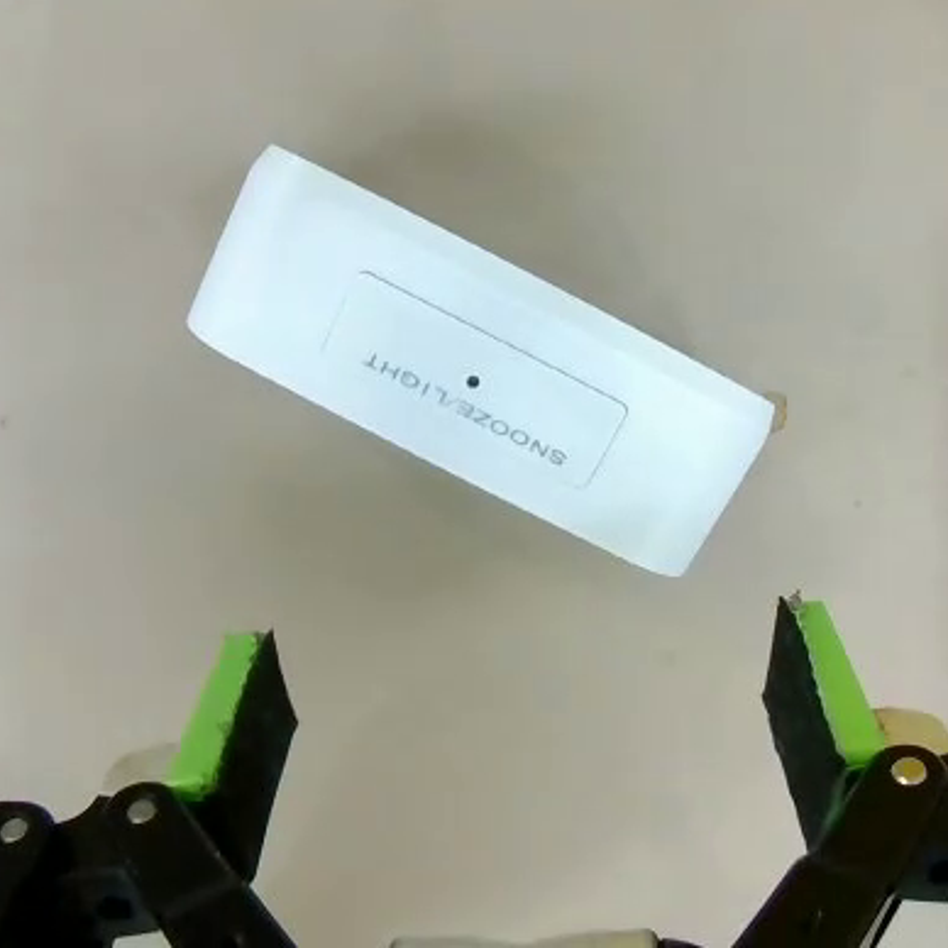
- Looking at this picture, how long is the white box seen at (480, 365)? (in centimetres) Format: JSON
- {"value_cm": 13.2}
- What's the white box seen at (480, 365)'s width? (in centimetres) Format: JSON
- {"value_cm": 4.7}
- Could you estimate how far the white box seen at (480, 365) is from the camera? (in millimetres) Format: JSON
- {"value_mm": 193}
